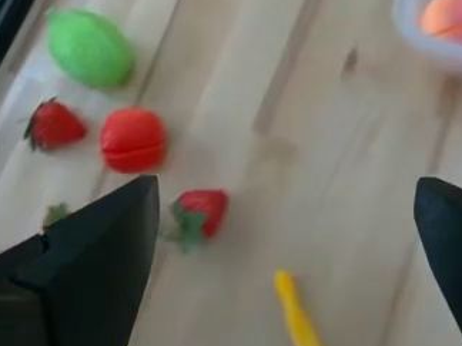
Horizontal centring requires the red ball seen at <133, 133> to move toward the right.
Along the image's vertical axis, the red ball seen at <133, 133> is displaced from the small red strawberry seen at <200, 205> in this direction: up.
